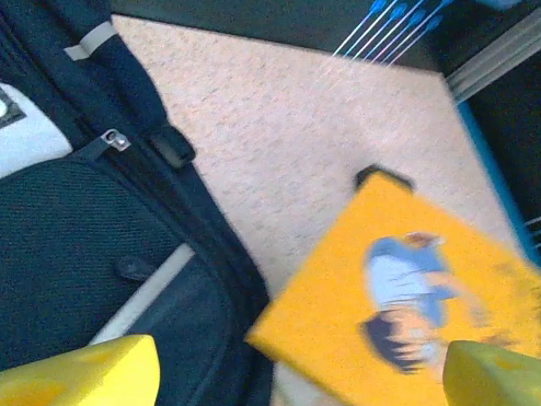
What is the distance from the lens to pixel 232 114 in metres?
0.420

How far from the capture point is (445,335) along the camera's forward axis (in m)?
0.235

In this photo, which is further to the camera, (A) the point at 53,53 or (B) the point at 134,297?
(A) the point at 53,53

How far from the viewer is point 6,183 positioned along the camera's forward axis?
0.772 feet

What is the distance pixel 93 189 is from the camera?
259mm

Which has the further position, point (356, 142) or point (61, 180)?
point (356, 142)

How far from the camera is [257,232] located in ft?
1.243

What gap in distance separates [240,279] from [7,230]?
0.438 feet

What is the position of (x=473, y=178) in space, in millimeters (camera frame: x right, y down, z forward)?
(302, -36, 616)

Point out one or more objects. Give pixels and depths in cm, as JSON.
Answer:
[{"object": "student bag", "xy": [48, 228], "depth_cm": 23.7}]

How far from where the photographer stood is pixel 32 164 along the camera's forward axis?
0.257 m

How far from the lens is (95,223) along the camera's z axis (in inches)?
9.88

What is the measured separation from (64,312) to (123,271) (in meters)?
0.035

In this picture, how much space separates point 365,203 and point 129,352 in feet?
0.726

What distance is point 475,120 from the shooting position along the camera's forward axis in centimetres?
70.8

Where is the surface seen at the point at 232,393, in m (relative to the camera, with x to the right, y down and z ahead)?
(-0.022, 0.110, 0.247)

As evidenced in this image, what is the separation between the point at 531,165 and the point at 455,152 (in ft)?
0.450

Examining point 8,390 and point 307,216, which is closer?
point 8,390
